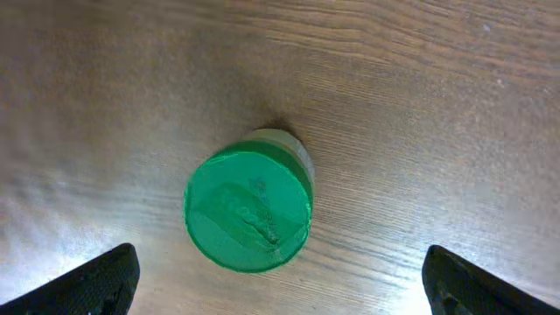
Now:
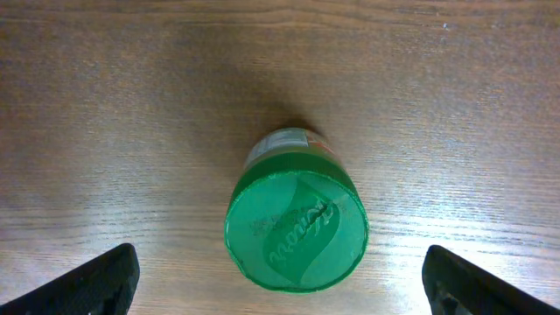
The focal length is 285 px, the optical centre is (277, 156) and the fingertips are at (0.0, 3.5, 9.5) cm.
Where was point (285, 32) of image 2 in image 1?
[352, 62]
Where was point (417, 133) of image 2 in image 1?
[456, 175]
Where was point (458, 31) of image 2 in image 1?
[510, 89]
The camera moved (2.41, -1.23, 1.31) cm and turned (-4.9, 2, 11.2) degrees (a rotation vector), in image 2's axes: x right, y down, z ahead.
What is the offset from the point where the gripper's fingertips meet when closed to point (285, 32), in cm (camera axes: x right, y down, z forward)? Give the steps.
Same point in image 1: (352, 62)
Lens distortion: small
Without the rotation = (352, 62) rotated by (4.9, -2, -11.2) degrees = (321, 23)
Disparity in x = 321 - 285 = 36 px
Pixels from centre = 321 - 277 = 44 px
Depth = (focal length * move right - pixels from centre * move ahead) / disparity = (285 * 2.41 - 44 * 1.31) / 36 = (686.85 - 57.64) / 36 = 629.21 / 36 = 17.5 cm
Right of the camera = (x - centre x) * depth / focal length = (285 - 277) * 17.5 / 285 = 0.5 cm
Down from the camera = (y - centre y) * depth / focal length = (32 - 156) * 17.5 / 285 = -7.6 cm
From the fingertips = (right, down, depth) - fingertips = (0.5, -7.6, 17.5) - (0.0, 3.5, 9.5) = (0.5, -11.1, 8.0) cm
Between the fingers? no
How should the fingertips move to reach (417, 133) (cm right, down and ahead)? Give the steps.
Same point in image 1: (456, 175)
Lens distortion: small
Without the rotation = (456, 175) rotated by (4.9, -2, -11.2) degrees = (441, 117)
Disparity in x = 441 - 417 = 24 px
Pixels from centre = 441 - 277 = 164 px
Depth = (focal length * move right - pixels from centre * move ahead) / disparity = (285 * 2.41 - 164 * 1.31) / 24 = (686.85 - 214.84) / 24 = 472.01 / 24 = 19.7 cm
Right of the camera = (x - centre x) * depth / focal length = (417 - 277) * 19.7 / 285 = 9.7 cm
Down from the camera = (y - centre y) * depth / focal length = (133 - 156) * 19.7 / 285 = -1.6 cm
From the fingertips = (right, down, depth) - fingertips = (9.7, -1.6, 19.7) - (0.0, 3.5, 9.5) = (9.7, -5.1, 10.2) cm
Between the fingers? no
